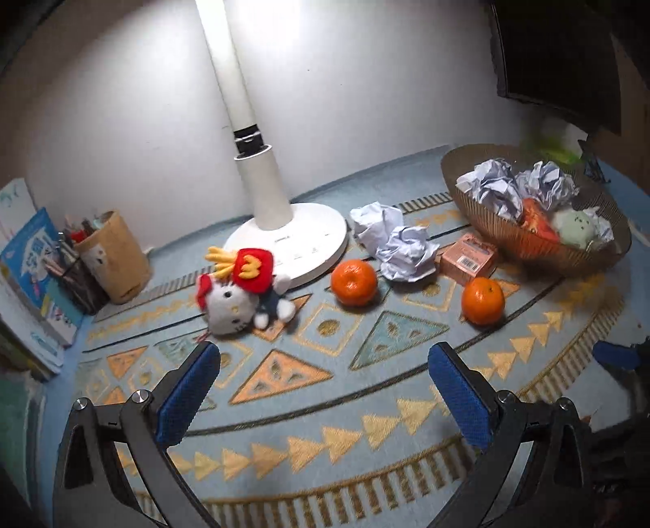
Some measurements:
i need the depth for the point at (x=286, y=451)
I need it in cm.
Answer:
about 13.8 centimeters
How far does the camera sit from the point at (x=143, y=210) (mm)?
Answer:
about 314 millimeters
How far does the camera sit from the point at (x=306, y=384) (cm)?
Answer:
about 17.6 centimeters
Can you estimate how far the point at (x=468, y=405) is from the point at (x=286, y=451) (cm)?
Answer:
about 12.9 centimeters
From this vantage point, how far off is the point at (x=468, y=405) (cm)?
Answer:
about 6.8 centimeters
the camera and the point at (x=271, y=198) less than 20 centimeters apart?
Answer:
no
